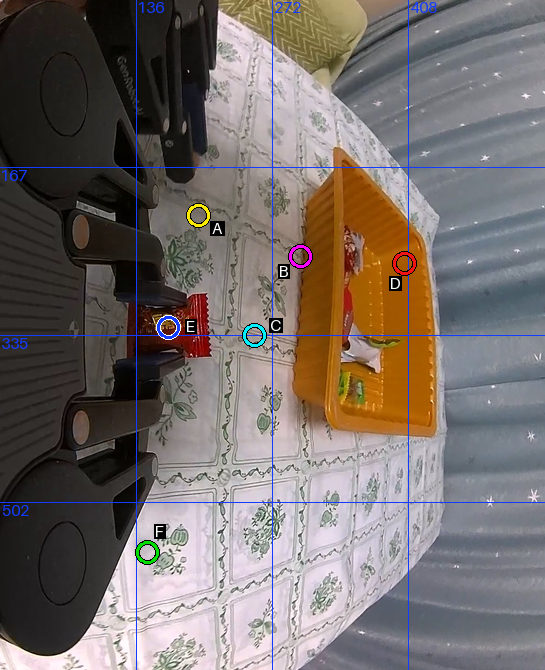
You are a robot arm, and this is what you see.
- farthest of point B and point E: Point B
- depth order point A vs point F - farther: Point A
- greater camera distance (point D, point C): Point D
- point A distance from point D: 30.5 centimetres
